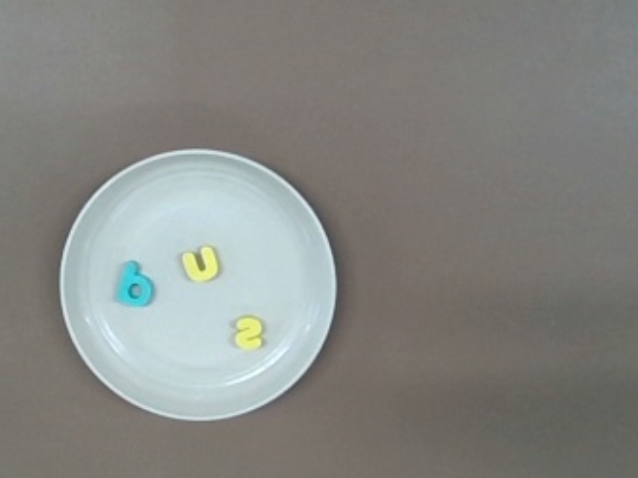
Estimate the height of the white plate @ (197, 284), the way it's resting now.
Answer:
I'd say 1.7 cm.
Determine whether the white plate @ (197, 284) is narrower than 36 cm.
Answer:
yes
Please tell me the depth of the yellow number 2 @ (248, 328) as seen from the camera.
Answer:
Somewhere near 54.9 cm.
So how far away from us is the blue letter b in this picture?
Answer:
Maybe 54.8 cm.
